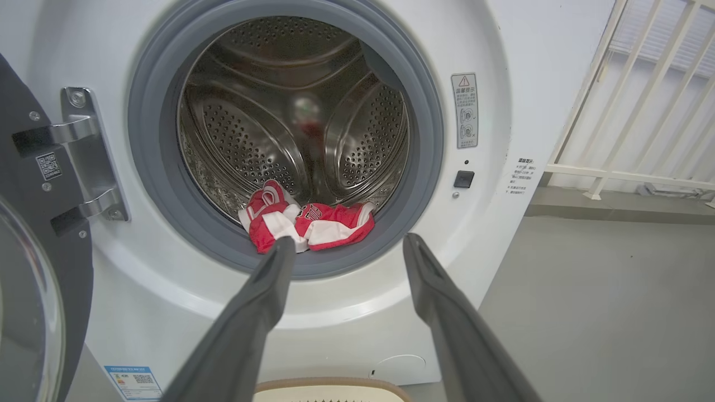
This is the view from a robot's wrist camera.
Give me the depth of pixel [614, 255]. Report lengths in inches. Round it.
Maybe 44 inches.

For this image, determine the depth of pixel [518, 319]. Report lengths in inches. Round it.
Estimated at 30 inches.

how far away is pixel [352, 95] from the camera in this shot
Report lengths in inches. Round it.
I'd say 23 inches.

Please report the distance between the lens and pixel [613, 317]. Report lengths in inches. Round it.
Pixel [613, 317] sits about 32 inches away.

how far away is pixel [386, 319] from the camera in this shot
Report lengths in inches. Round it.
Looks like 16 inches.

